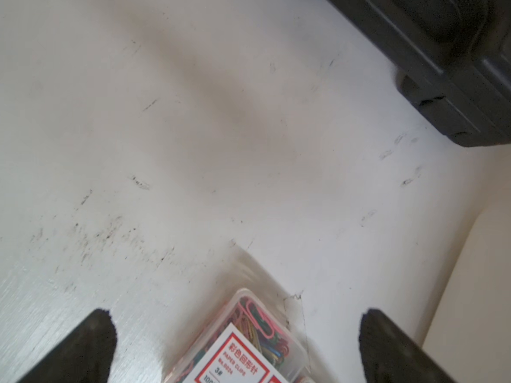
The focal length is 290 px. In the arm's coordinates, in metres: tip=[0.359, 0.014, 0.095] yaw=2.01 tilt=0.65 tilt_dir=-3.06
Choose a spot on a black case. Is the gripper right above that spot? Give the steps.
Black case: at (452, 15)
Spot straight below the gripper: (203, 270)
Error right in the picture: about 0.143 m
Error up in the picture: about 0.145 m
Picture right, in the arm's axes = (cos(yaw), sin(yaw)) = (cos(2.01), sin(2.01)) = (-0.425, 0.905)
Picture up, in the arm's axes = (-sin(yaw), cos(yaw)) = (-0.905, -0.425)
Move = error right * picture right + error up * picture up = 0.143 * (-0.425, 0.905) + 0.145 * (-0.905, -0.425) = (-0.192, 0.068) m
New position = tip + move = (0.359, 0.014) + (-0.192, 0.068) = (0.167, 0.082) m
Length of the move = sqrt((-0.192)^2 + 0.068^2) = 0.204 m
Lined up (within 0.02 m)? 0.204 >= 0.02, so no
